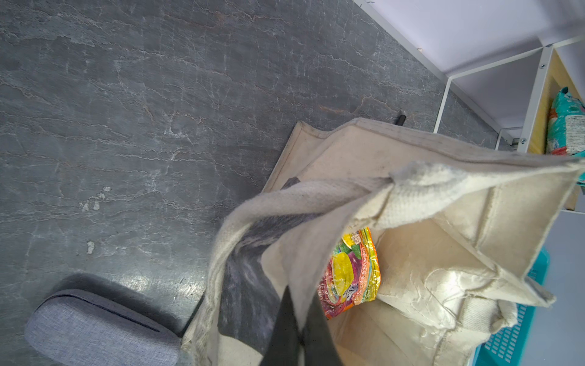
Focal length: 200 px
**Quick one: depth of the spot at pixel column 390, row 90? A rough figure will do.**
422 mm

**How far is the spot at pixel column 63, row 30 to the spot at pixel column 151, row 177? A rough figure will do.**
168 mm

**How far from the camera would you say the spot at pixel column 127, row 277 is? A rough figure will do.**
265 mm

**whether the spot at pixel column 153, row 245 is farther from the viewer than the spot at pixel column 499, row 320**
Yep

**How far do you reckon the spot at pixel column 499, row 320 is from the spot at pixel column 127, row 277? A rough figure will do.**
436 mm

**From the camera, how far is the spot at pixel column 204, row 121? A rough figure will do.**
288 mm

